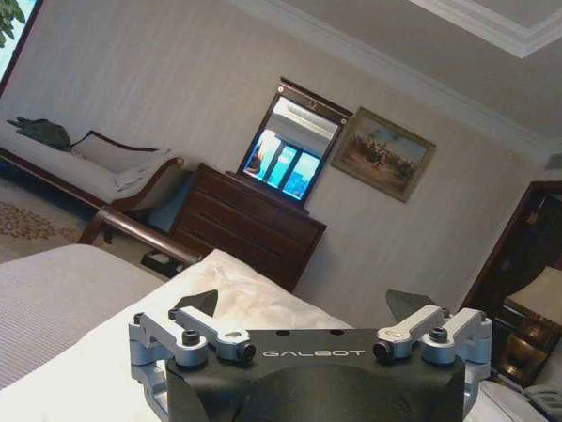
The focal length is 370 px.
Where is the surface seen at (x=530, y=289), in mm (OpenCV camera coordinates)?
(1507, 471, 2212)

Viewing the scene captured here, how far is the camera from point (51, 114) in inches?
134.54

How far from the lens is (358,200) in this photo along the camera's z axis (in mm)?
3430

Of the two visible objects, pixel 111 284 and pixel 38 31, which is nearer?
pixel 111 284

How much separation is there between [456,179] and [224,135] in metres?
2.18

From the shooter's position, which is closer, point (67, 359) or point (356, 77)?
point (67, 359)

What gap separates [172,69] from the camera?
338.5 centimetres

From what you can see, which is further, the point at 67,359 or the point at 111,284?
the point at 111,284

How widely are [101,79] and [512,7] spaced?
3.26 m

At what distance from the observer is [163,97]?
340.2 centimetres

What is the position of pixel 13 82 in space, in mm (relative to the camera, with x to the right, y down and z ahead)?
(-2465, -1188, 3401)

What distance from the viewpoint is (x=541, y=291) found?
215.5cm

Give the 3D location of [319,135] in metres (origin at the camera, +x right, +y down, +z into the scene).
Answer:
(0.345, -0.684, 3.368)

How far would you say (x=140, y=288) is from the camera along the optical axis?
1.34 m

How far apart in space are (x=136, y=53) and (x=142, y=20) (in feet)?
0.98

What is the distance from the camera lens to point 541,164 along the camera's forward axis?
3325 mm

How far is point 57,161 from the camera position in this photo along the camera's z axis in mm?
2807

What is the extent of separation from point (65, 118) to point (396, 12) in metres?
2.98

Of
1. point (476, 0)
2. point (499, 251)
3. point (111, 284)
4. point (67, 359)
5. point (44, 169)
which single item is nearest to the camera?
point (67, 359)

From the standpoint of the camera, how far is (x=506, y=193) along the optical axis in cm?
339.9

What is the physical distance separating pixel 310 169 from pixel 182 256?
205.9cm

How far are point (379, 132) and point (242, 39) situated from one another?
4.923 ft

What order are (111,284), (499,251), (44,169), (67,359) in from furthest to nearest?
(499,251) → (44,169) → (111,284) → (67,359)
